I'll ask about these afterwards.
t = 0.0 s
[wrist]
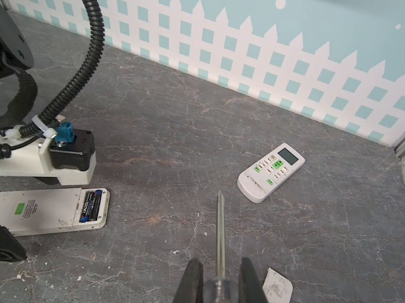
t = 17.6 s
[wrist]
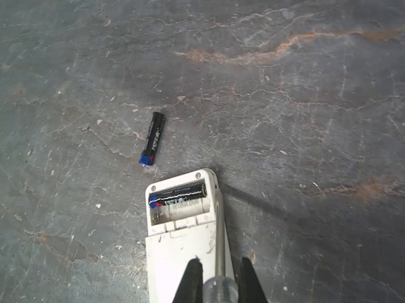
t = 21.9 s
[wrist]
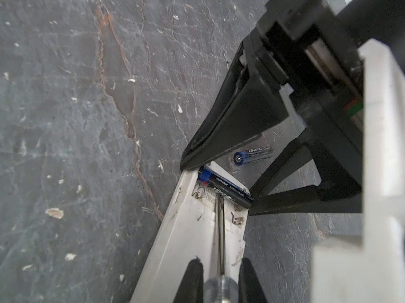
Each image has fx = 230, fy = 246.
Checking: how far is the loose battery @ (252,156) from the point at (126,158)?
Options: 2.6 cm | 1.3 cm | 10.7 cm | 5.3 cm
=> 10.7 cm
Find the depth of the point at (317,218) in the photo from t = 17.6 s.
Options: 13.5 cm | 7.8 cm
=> 13.5 cm
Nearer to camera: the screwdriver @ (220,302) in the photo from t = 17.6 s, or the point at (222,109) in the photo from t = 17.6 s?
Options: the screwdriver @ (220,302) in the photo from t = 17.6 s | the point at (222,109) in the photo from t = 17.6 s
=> the screwdriver @ (220,302) in the photo from t = 17.6 s
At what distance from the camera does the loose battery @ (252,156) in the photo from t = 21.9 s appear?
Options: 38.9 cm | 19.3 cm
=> 19.3 cm
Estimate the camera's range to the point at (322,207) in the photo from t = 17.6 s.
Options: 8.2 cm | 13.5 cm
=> 13.5 cm
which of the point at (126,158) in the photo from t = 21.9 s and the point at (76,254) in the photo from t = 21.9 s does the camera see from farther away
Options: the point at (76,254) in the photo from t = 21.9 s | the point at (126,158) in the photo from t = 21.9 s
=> the point at (126,158) in the photo from t = 21.9 s
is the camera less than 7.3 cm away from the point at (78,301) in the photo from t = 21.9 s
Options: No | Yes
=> No
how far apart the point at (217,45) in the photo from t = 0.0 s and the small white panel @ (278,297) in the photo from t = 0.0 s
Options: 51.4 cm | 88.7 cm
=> 51.4 cm
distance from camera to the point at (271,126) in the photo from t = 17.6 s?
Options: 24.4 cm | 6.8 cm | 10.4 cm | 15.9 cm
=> 15.9 cm
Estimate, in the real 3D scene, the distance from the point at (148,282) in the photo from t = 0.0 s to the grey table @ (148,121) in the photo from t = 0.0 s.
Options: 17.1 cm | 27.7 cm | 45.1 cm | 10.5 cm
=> 27.7 cm
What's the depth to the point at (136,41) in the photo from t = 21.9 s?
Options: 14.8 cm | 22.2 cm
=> 14.8 cm
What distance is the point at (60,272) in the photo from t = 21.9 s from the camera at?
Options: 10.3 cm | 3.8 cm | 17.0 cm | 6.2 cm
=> 10.3 cm
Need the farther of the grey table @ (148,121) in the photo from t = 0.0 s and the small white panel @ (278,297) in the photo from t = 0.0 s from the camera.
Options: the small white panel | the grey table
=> the grey table
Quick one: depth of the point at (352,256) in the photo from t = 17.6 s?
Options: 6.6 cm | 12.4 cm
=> 12.4 cm
